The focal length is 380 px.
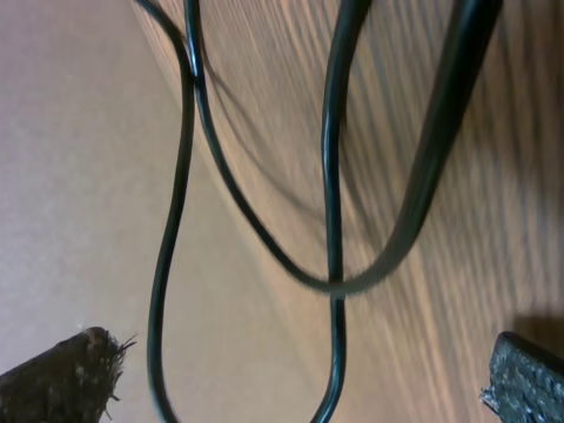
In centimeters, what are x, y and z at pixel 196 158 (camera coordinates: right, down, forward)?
(-5.4, -3.4, 24.6)

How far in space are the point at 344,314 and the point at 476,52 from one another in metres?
0.134

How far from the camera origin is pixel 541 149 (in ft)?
0.218

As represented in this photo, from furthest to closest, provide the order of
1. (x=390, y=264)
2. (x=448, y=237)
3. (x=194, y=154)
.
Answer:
(x=194, y=154) > (x=390, y=264) > (x=448, y=237)

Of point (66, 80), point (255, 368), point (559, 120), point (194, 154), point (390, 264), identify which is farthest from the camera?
point (255, 368)

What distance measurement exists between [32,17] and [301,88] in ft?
0.516

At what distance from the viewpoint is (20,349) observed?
21.7cm

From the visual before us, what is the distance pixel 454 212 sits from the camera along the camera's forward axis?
0.091 metres

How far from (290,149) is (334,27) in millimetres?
57

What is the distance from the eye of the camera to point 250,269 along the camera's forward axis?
0.280 meters

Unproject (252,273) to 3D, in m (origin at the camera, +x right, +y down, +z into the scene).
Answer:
(-0.021, 0.045, 0.281)

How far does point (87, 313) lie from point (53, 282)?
27 mm

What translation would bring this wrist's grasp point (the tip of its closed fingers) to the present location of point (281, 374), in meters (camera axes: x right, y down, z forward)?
(-0.006, 0.100, 0.221)

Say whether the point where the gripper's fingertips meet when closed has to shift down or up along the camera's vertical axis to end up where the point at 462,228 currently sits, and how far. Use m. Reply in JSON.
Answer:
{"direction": "up", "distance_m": 0.030}

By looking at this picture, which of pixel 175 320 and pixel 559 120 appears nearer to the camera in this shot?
pixel 559 120

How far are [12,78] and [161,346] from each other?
17.5 cm

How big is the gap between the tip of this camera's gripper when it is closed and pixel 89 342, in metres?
0.049

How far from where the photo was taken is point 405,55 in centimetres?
8.1

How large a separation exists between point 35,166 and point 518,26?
220mm

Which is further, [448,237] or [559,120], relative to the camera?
[448,237]

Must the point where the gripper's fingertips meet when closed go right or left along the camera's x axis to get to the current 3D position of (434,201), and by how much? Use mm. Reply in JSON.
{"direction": "right", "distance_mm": 33}

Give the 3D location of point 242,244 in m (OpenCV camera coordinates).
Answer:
(-0.027, 0.023, 0.269)

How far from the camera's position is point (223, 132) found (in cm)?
19.2

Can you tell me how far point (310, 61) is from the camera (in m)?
0.108

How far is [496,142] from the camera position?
73 millimetres

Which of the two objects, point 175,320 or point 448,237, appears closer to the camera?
point 448,237

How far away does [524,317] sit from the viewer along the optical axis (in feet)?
0.292
